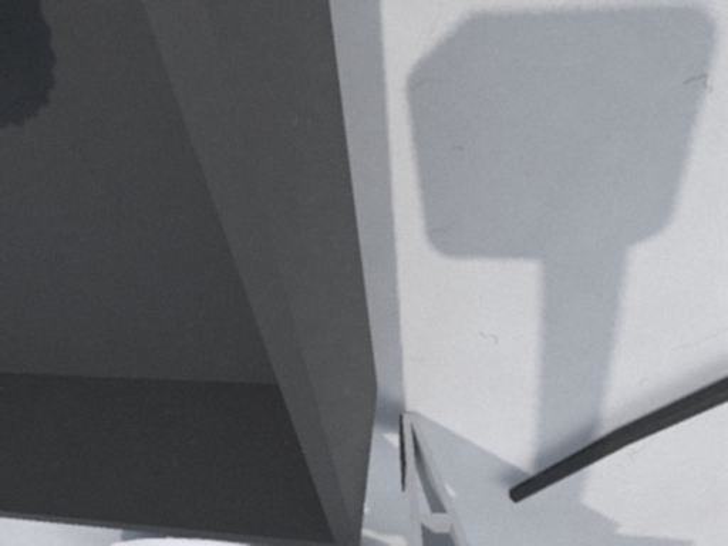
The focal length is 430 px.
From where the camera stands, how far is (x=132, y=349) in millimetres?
111

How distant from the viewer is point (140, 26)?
0.202 ft

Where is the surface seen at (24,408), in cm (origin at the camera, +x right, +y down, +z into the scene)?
(-9.0, 3.6, 11.5)

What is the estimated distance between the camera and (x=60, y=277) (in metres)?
0.097

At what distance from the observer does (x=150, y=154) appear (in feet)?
0.244

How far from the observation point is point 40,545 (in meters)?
0.246

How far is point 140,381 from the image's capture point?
0.388ft

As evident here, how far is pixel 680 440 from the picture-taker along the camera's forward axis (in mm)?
113

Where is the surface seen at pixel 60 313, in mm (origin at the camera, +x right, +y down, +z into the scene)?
(-74, 10, 105)

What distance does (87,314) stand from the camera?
10.4 cm

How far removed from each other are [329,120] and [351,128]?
0.012 meters

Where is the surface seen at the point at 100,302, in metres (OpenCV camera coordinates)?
(-0.061, 0.007, 0.101)

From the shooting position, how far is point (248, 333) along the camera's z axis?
0.333ft
